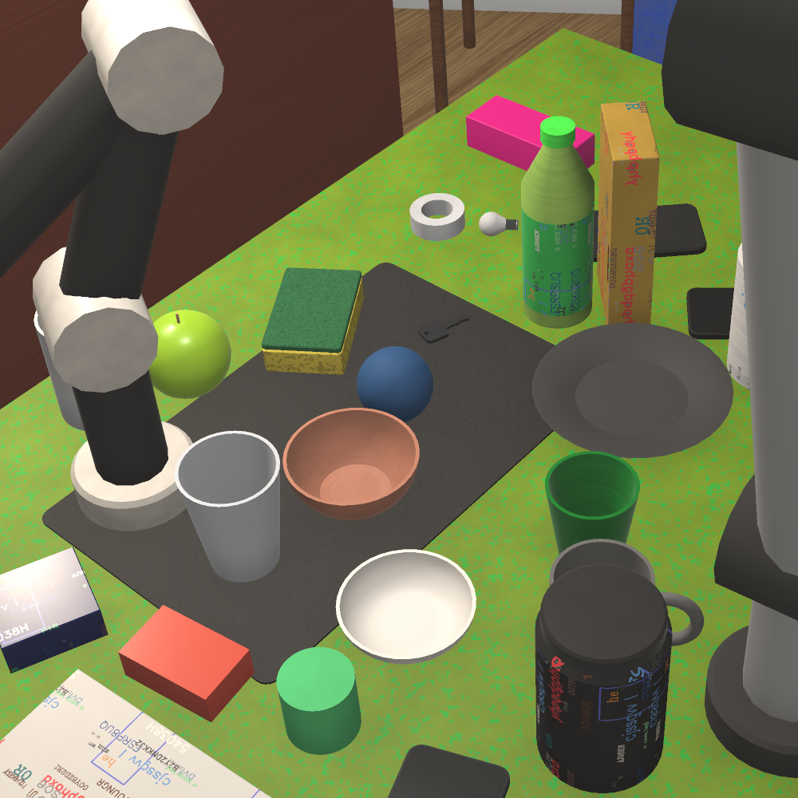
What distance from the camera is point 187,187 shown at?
6.197ft

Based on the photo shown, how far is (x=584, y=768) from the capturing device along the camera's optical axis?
41.30 inches

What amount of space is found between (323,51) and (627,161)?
77.3 cm

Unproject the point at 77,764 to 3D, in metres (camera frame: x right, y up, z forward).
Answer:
(-0.224, -0.255, 1.079)

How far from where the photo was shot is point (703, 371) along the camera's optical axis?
4.455ft

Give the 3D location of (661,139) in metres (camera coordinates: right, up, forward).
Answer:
(0.280, 0.277, 1.646)

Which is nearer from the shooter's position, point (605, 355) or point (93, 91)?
point (93, 91)

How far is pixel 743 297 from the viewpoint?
1295mm

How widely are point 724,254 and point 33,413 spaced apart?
2.204 ft

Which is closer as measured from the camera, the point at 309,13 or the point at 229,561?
the point at 229,561

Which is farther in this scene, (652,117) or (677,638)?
(652,117)

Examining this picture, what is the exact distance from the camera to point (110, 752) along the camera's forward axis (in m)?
1.085

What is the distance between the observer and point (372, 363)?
132.0 cm

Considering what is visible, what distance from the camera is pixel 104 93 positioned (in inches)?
41.16

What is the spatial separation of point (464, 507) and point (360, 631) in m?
0.156

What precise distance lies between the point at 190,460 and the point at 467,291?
0.390 meters

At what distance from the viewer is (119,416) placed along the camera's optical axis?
1219 mm
